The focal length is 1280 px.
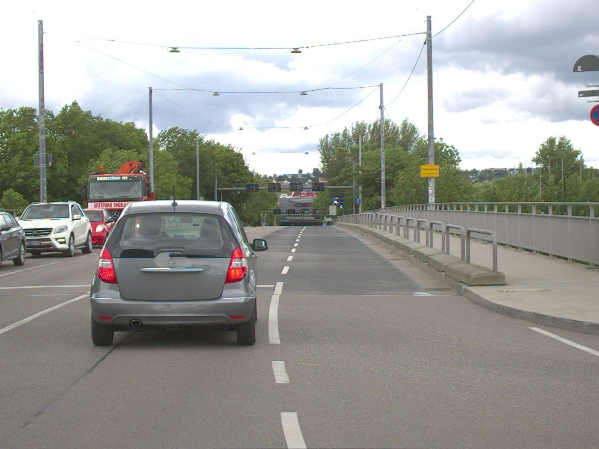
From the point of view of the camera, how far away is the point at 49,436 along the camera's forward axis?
8758 mm

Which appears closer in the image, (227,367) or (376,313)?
(227,367)

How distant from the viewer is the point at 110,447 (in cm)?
848

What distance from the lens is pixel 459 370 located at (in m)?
12.1

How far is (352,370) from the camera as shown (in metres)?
12.1

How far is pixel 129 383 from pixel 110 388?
0.28 meters

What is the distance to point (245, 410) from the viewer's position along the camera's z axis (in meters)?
9.93

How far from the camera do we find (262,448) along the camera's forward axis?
8.34 m

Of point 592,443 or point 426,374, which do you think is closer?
point 592,443

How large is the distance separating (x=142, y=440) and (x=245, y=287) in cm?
433

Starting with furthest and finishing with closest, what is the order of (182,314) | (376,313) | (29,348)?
1. (376,313)
2. (29,348)
3. (182,314)

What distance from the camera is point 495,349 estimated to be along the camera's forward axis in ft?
45.4

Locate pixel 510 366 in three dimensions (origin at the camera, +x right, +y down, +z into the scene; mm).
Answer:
(2059, 1380, 12491)

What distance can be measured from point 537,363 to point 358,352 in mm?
1904

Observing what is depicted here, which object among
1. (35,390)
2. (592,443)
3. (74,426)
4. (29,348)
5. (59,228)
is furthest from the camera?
(59,228)

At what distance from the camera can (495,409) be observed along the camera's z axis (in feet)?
32.9

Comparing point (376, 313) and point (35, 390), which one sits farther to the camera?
point (376, 313)

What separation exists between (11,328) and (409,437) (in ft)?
27.6

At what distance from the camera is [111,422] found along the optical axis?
30.6ft

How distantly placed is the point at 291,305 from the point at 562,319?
196 inches

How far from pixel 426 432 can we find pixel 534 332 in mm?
6958

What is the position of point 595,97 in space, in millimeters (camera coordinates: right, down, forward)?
(5413, -2312, 23354)

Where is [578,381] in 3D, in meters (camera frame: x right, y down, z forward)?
(2.52, 1.41, 11.54)
